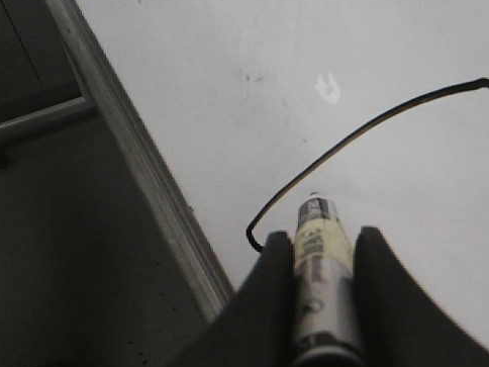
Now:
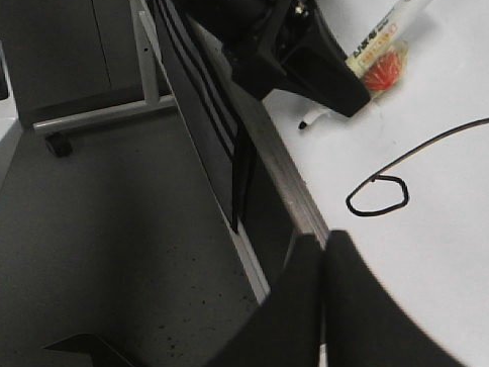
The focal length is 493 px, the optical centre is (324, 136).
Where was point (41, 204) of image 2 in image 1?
out of view
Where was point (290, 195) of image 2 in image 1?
[171, 230]
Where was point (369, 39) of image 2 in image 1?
moved
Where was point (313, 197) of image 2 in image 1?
[203, 231]
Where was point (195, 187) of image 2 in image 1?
hidden
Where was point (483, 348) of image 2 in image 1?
out of view
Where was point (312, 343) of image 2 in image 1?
on the gripper
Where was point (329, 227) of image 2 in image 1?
[228, 275]
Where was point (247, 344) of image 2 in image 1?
on the gripper
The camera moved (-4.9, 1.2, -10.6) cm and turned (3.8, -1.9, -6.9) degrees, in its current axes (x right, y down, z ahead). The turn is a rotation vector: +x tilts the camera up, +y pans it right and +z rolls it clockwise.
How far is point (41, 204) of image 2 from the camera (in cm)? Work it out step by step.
In image 1: out of view, so can't triangulate
Depth ≈ 122.7 cm
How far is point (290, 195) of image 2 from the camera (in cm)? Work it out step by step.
In image 1: (171, 230)
Lens distortion: small
Corrected for the turn = (171, 230) rotated by (-3.8, 1.9, 6.9) degrees = (175, 245)
Parallax in x = 175 - 290 = -115 px
Pixels from centre = 175 - 324 = -149 px
Depth = (focal length · move right - pixels from centre · move ahead) / parallax = (493 · (-4.9) - (-149) · (-10.6)) / (-115) = (-2415.7 - 1579.4) / (-115) = -3995.1 / (-115) = 34.7 cm
